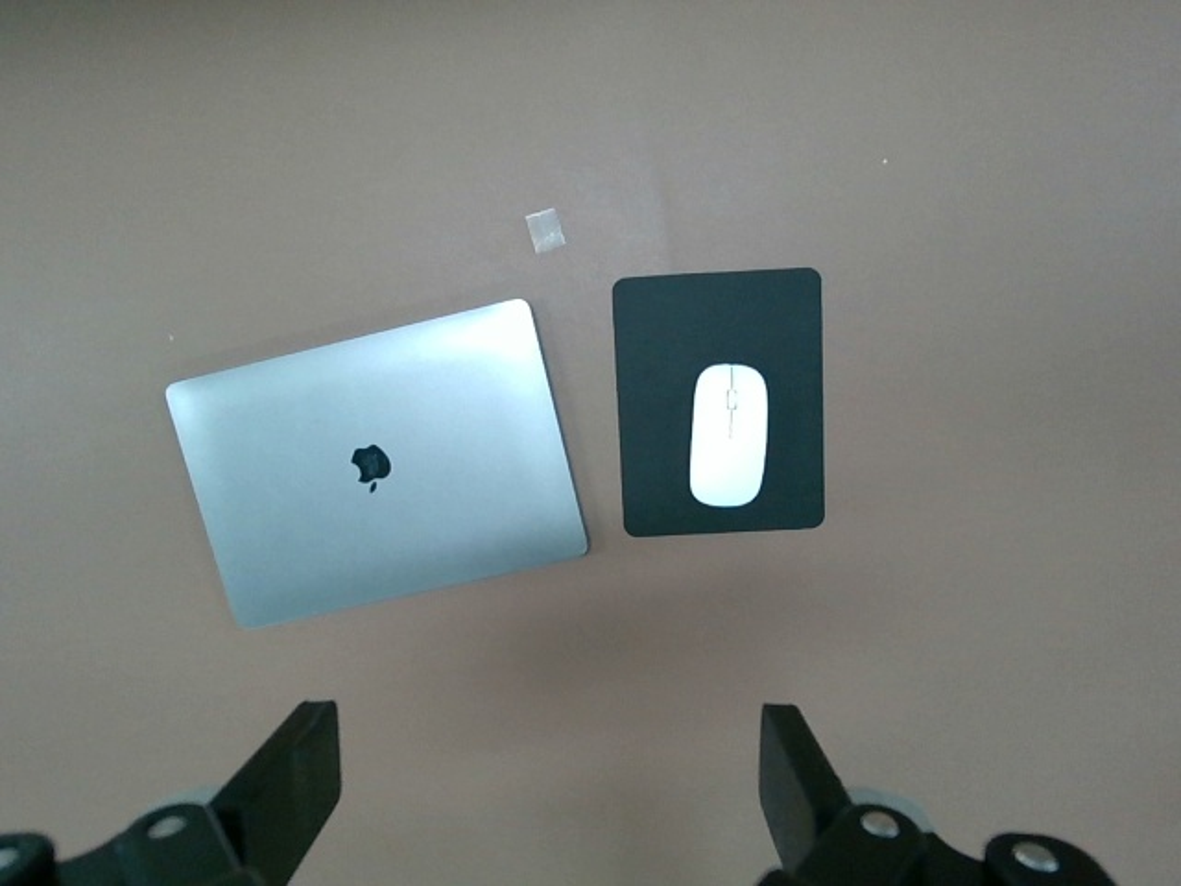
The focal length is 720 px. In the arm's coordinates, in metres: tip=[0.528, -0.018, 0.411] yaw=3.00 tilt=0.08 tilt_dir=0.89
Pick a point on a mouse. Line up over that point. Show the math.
Mouse: pixel (727, 443)
Spot straight below the gripper: (604, 448)
Offset right in the picture ≈ 0.099 m
Offset up in the picture ≈ 0.003 m
Picture right, in the arm's axes = (cos(yaw), sin(yaw)) = (cos(3.00), sin(3.00)) = (-0.990, 0.141)
Picture up, in the arm's axes = (-sin(yaw), cos(yaw)) = (-0.141, -0.990)
Move = offset right × picture right + offset up × picture up = 0.099 × (-0.990, 0.141) + 0.003 × (-0.141, -0.990) = (-0.098, 0.011) m
New position = tip + move = (0.528, -0.018) + (-0.098, 0.011) = (0.430, -0.007) m
Length of the move = √((-0.098)² + 0.011²) = 0.099 m
Lined up before moving (within 0.02 m)? 0.099 ≥ 0.02, so no
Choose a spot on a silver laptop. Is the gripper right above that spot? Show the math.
Silver laptop: pixel (371, 469)
Spot straight below the gripper: (604, 448)
Offset right in the picture ≈ -0.186 m
Offset up in the picture ≈ -0.012 m
Picture right, in the arm's axes = (cos(yaw), sin(yaw)) = (cos(3.00), sin(3.00)) = (-0.990, 0.141)
Picture up, in the arm's axes = (-sin(yaw), cos(yaw)) = (-0.141, -0.990)
Move = offset right × picture right + offset up × picture up = -0.186 × (-0.990, 0.141) + (-0.012) × (-0.141, -0.990) = (0.186, -0.014) m
New position = tip + move = (0.528, -0.018) + (0.186, -0.014) = (0.714, -0.032) m
Length of the move = √(0.186² + (-0.014)²) = 0.187 m
Lined up (within 0.02 m)? 0.187 ≥ 0.02, so no
